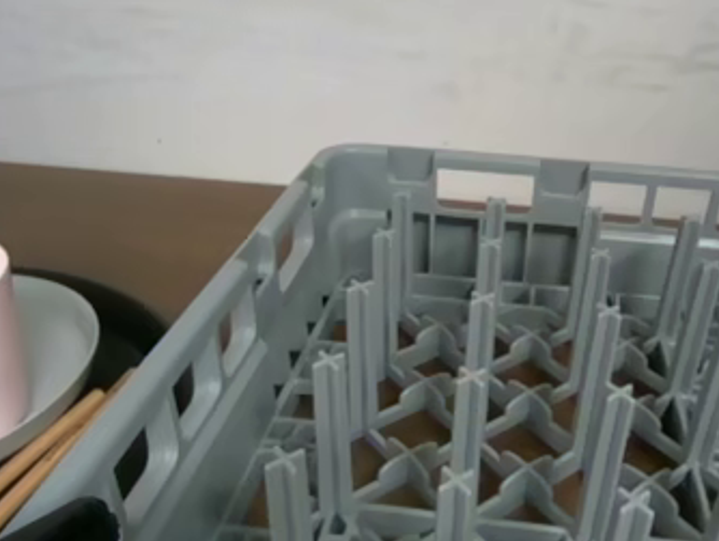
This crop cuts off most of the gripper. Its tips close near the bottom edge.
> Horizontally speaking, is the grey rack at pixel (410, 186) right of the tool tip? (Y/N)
N
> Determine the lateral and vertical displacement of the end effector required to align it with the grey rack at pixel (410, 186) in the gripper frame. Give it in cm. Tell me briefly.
Move 2.6 cm to the left and 5.7 cm down.
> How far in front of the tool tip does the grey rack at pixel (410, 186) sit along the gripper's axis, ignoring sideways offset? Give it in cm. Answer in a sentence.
Along the tool axis, the grey rack at pixel (410, 186) sits beyond the tool tip by 35.0 cm.
